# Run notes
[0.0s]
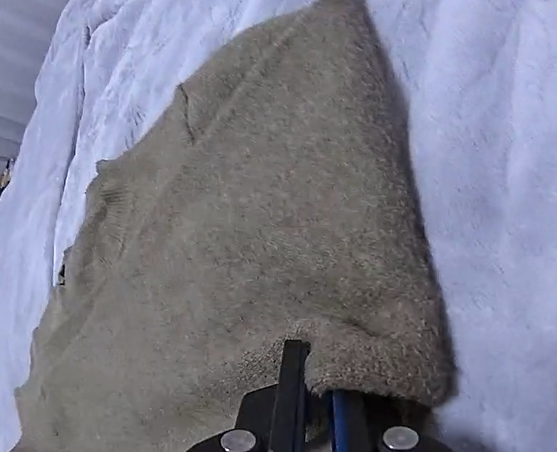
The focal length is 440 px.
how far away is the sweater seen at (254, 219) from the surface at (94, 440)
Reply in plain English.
That's roughly 17.3 cm.
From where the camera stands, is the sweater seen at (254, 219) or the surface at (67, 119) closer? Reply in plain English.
Closer: the sweater seen at (254, 219)
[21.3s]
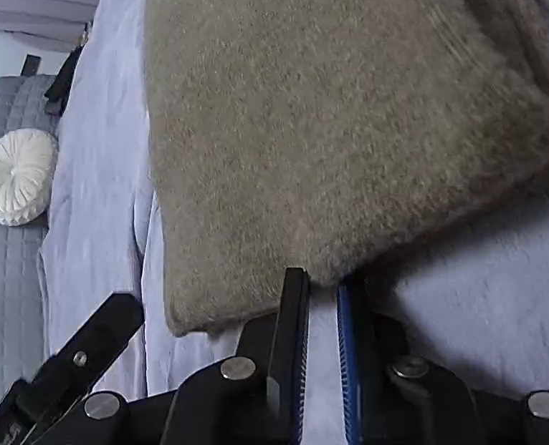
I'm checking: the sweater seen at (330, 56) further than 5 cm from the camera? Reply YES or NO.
YES
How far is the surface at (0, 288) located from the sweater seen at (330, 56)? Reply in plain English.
Roughly 155.2 cm.
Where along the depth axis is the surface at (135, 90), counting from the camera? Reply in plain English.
Roughly 45.7 cm from the viewpoint.
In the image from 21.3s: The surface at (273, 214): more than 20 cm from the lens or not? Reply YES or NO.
NO
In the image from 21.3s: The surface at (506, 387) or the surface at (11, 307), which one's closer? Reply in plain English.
It looks like the surface at (506, 387) is nearer.
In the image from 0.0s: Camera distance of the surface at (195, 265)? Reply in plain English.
16.2 cm or so.
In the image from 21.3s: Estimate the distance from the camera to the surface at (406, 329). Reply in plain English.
Maybe 9.7 cm.
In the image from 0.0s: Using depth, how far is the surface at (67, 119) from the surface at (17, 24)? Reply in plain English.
My estimate is 128.4 cm.
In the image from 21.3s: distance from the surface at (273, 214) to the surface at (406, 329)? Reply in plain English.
4.6 cm or so.
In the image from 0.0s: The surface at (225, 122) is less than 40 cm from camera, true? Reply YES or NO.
YES
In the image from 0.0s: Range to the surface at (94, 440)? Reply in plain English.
Around 21.5 cm.
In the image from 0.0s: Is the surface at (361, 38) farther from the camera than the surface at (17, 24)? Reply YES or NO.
NO
